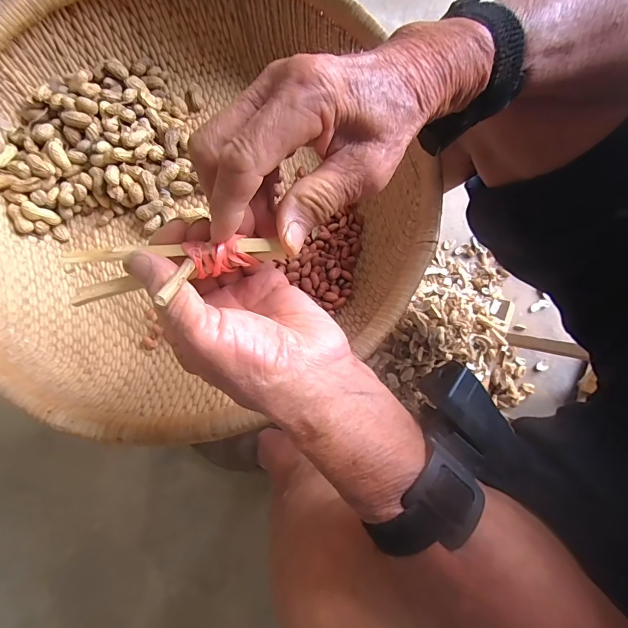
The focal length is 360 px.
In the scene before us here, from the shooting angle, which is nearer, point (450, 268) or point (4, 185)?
point (4, 185)

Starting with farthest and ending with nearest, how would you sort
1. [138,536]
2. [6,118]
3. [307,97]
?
[138,536]
[6,118]
[307,97]

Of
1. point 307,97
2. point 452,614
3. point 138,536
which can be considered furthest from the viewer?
point 138,536

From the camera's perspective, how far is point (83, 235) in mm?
416

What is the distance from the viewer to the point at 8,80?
0.363 m

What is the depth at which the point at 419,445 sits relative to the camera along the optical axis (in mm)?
210

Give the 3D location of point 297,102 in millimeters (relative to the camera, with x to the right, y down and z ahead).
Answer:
(-7, -96, 155)

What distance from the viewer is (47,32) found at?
36.2 cm

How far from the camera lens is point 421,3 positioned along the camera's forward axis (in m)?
0.842

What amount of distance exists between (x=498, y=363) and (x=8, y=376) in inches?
30.19

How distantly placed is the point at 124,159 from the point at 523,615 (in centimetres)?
48.9

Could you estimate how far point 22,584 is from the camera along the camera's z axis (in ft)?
2.295

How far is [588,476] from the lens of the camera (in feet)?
1.078

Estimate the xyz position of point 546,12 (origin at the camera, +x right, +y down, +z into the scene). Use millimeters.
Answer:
(135, -176, 200)

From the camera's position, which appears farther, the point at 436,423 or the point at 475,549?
the point at 436,423

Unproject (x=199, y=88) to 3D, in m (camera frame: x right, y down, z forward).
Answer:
(-0.148, -0.292, 0.437)

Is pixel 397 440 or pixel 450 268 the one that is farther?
pixel 450 268

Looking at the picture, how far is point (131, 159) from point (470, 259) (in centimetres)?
67.2

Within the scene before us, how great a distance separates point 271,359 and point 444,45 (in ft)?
0.645

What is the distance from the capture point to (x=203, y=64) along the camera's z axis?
0.441 meters

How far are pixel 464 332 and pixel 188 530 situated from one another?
2.087ft

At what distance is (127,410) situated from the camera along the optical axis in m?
0.344

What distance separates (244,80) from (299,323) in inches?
15.61
